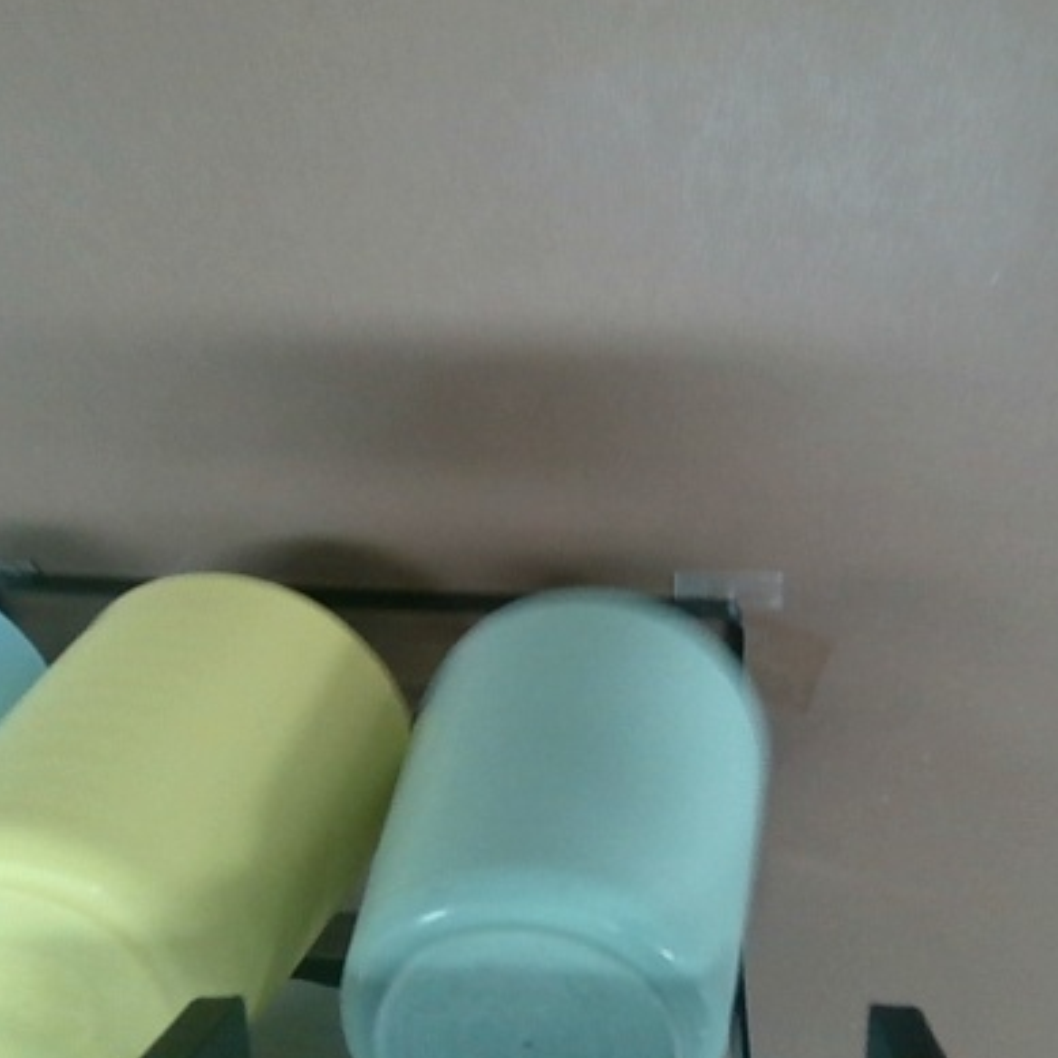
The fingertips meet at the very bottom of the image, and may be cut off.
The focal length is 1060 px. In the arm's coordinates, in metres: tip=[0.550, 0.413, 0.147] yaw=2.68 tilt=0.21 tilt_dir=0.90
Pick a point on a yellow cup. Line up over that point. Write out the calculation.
Yellow cup: at (150, 839)
Spot straight below the gripper: (568, 1029)
Offset right in the image ≈ -0.059 m
Offset up in the image ≈ 0.035 m
Image right, in the arm's axes = (cos(yaw), sin(yaw)) = (cos(2.68), sin(2.68)) = (-0.895, 0.445)
Image up, in the arm's axes = (-sin(yaw), cos(yaw)) = (-0.445, -0.895)
Move = offset right × image right + offset up × image up = -0.059 × (-0.895, 0.445) + 0.035 × (-0.445, -0.895) = (0.037, -0.058) m
Goal = tip + move = (0.550, 0.413) + (0.037, -0.058) = (0.587, 0.355) m
Distance to move = √(0.037² + (-0.058)²) = 0.069 m
Lined up before moving (within 0.02 m)? 0.069 ≥ 0.02, so no
